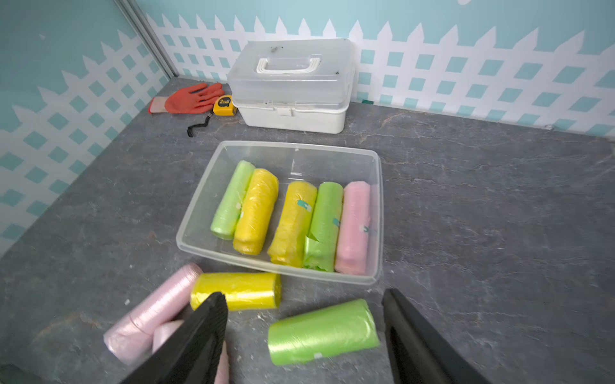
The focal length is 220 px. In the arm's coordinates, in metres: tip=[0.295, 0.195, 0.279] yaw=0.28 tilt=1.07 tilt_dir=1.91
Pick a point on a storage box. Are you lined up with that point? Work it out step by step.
Storage box: at (294, 146)
Going straight down, the gripper lands at: (325, 332)
Error right in the picture ≈ -0.040 m
Error up in the picture ≈ 0.266 m
Picture right, in the arm's axes = (cos(yaw), sin(yaw)) = (cos(0.28), sin(0.28)) = (0.961, 0.276)
Picture up, in the arm's axes = (-sin(yaw), cos(yaw)) = (-0.276, 0.961)
Move = error right · picture right + error up · picture up = -0.040 · (0.961, 0.276) + 0.266 · (-0.276, 0.961) = (-0.112, 0.245) m
New position = tip + move = (0.295, 0.195) + (-0.112, 0.245) = (0.183, 0.440) m
Length of the move = √((-0.112)² + 0.245²) = 0.269 m
Lined up (within 0.02 m)? 0.269 ≥ 0.02, so no
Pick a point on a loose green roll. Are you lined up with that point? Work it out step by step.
Loose green roll: at (323, 332)
Going straight down, the gripper lands at: (325, 332)
Error right in the picture ≈ -0.002 m
Error up in the picture ≈ 0.001 m
Picture right, in the arm's axes = (cos(yaw), sin(yaw)) = (cos(0.28), sin(0.28)) = (0.961, 0.276)
Picture up, in the arm's axes = (-sin(yaw), cos(yaw)) = (-0.276, 0.961)
Move = error right · picture right + error up · picture up = -0.002 · (0.961, 0.276) + 0.001 · (-0.276, 0.961) = (-0.002, 0.000) m
New position = tip + move = (0.295, 0.195) + (-0.002, 0.000) = (0.293, 0.195) m
Length of the move = √((-0.002)² + 0.000²) = 0.002 m
Lined up (within 0.02 m)? 0.002 < 0.02, so yes
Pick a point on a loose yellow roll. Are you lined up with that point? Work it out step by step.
Loose yellow roll: at (238, 291)
Going straight down, the gripper lands at: (325, 332)
Error right in the picture ≈ -0.124 m
Error up in the picture ≈ 0.048 m
Picture right, in the arm's axes = (cos(yaw), sin(yaw)) = (cos(0.28), sin(0.28)) = (0.961, 0.276)
Picture up, in the arm's axes = (-sin(yaw), cos(yaw)) = (-0.276, 0.961)
Move = error right · picture right + error up · picture up = -0.124 · (0.961, 0.276) + 0.048 · (-0.276, 0.961) = (-0.132, 0.012) m
New position = tip + move = (0.295, 0.195) + (-0.132, 0.012) = (0.163, 0.207) m
Length of the move = √((-0.132)² + 0.012²) = 0.133 m
Lined up (within 0.02 m)? 0.133 ≥ 0.02, so no
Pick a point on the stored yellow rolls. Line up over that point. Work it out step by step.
Stored yellow rolls: at (256, 213)
Going straight down, the gripper lands at: (325, 332)
Error right in the picture ≈ -0.110 m
Error up in the picture ≈ 0.166 m
Picture right, in the arm's axes = (cos(yaw), sin(yaw)) = (cos(0.28), sin(0.28)) = (0.961, 0.276)
Picture up, in the arm's axes = (-sin(yaw), cos(yaw)) = (-0.276, 0.961)
Move = error right · picture right + error up · picture up = -0.110 · (0.961, 0.276) + 0.166 · (-0.276, 0.961) = (-0.152, 0.129) m
New position = tip + move = (0.295, 0.195) + (-0.152, 0.129) = (0.143, 0.324) m
Length of the move = √((-0.152)² + 0.129²) = 0.199 m
Lined up to begin with (within 0.02 m)? 0.199 ≥ 0.02, so no
